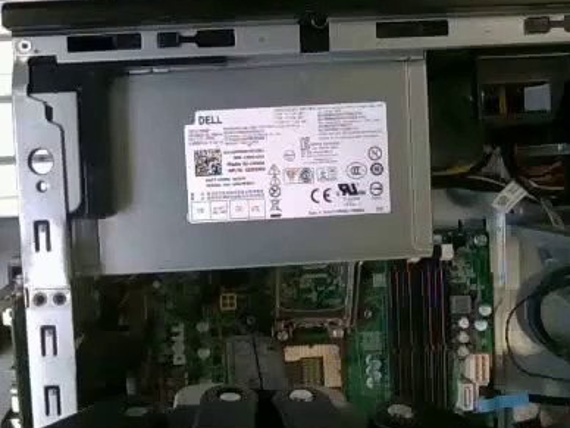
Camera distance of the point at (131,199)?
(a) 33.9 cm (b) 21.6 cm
(b) 21.6 cm
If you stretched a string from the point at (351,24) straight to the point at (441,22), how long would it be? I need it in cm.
3.3 cm
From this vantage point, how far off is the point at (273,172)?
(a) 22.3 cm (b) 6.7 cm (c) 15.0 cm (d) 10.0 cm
(a) 22.3 cm
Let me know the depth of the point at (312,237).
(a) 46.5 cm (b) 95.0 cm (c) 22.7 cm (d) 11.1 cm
(c) 22.7 cm
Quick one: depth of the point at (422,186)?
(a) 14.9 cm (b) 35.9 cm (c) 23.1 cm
(c) 23.1 cm
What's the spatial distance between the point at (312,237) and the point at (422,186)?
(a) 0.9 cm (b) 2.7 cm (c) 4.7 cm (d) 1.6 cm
(c) 4.7 cm
